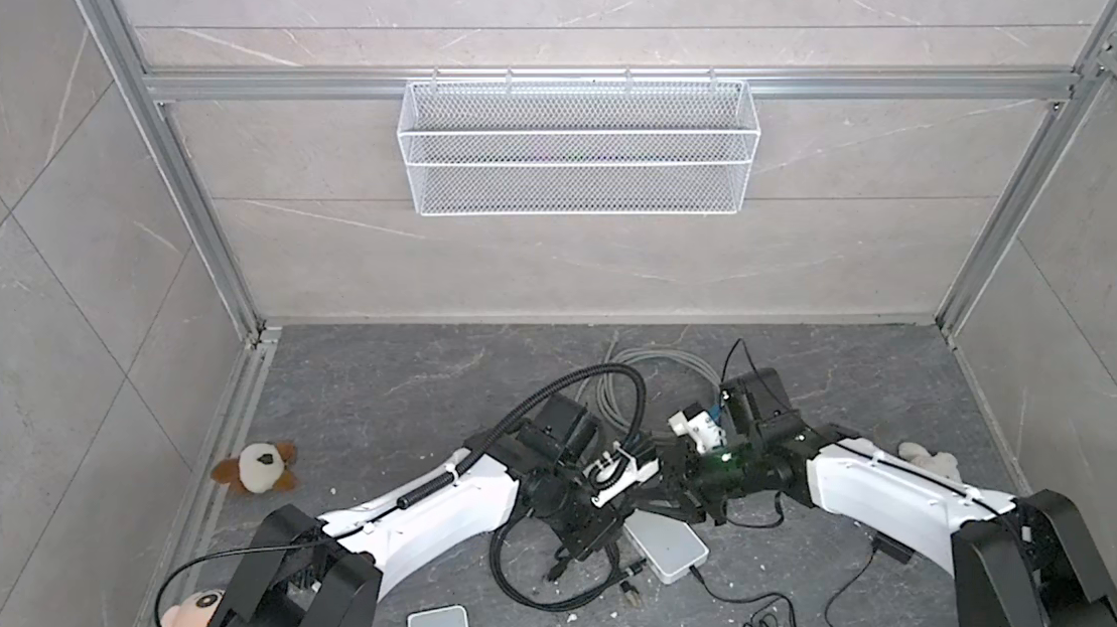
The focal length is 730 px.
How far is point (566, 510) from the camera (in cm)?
76.5
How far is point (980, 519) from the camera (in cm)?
52.2
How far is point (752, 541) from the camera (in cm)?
97.8
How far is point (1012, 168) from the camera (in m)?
1.058
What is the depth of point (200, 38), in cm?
91.3
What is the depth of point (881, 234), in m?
1.146
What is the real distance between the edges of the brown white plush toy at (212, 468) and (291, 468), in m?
0.102
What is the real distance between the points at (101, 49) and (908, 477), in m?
1.005
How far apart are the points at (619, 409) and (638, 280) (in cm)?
22.9
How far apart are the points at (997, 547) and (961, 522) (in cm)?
3.5
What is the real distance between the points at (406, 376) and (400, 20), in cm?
51.1
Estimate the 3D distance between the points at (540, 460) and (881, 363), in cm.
74.8
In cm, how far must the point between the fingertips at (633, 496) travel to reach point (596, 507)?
10.2
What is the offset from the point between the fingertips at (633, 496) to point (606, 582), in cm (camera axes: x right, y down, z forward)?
-2.9, 11.5, 4.3
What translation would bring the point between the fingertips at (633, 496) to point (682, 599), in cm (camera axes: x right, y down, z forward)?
6.5, 13.5, 3.7
